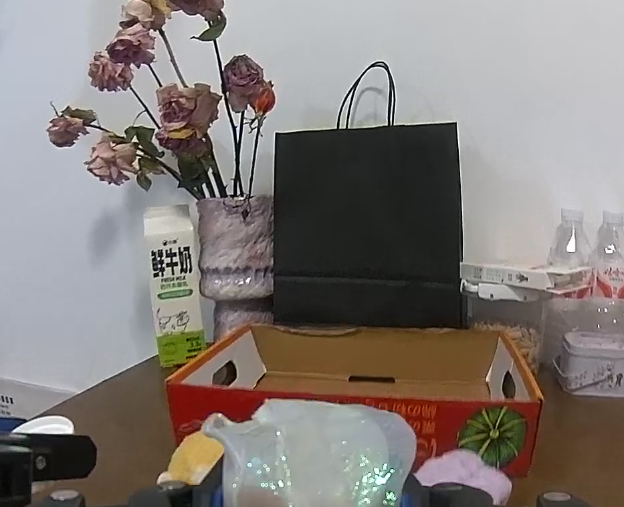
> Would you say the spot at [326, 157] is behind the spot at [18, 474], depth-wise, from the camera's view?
Yes.
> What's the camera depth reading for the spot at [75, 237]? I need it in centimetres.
96.3
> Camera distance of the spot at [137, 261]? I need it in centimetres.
91.0
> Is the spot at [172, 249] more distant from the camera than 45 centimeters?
Yes.
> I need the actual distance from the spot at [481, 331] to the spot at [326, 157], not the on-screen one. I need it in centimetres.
29.7
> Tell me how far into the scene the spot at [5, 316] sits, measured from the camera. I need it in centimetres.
108.1
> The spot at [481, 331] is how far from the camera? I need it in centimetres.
57.3
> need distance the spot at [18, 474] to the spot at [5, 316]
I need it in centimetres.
118.5
